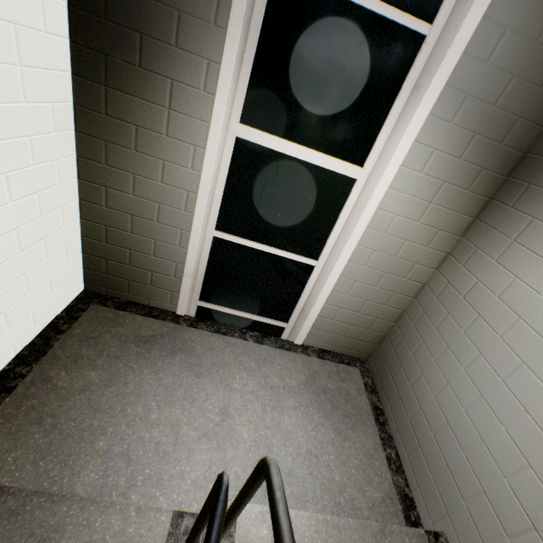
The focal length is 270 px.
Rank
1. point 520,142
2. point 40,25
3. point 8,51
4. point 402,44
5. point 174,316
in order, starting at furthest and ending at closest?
point 174,316
point 520,142
point 402,44
point 40,25
point 8,51

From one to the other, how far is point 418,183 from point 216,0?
171 centimetres

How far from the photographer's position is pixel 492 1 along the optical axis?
1.48 metres

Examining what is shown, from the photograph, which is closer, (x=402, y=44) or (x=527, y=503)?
(x=527, y=503)

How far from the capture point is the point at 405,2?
64.1 inches

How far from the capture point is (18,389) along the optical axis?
176 centimetres

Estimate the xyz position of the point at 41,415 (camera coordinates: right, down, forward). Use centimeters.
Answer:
(-143, 89, 168)

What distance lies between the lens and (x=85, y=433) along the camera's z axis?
1.68 meters

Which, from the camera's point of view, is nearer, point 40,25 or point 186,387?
point 40,25

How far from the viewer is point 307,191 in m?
2.24

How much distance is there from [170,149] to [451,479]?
290cm

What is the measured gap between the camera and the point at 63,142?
5.88ft

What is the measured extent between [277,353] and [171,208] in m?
1.66

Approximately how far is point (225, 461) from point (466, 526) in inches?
58.3

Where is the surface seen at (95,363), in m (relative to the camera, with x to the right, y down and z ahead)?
(-1.33, 0.70, 2.05)

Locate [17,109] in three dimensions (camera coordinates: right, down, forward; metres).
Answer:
(-1.32, -0.84, 1.41)

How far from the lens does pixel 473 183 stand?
2.00m

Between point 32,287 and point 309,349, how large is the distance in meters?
2.40

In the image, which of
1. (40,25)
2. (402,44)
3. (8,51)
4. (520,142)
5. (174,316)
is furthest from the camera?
(174,316)

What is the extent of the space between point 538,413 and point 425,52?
7.21 feet

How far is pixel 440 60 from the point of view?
163cm

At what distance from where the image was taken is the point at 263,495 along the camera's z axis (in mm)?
1706

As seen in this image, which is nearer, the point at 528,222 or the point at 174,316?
the point at 528,222
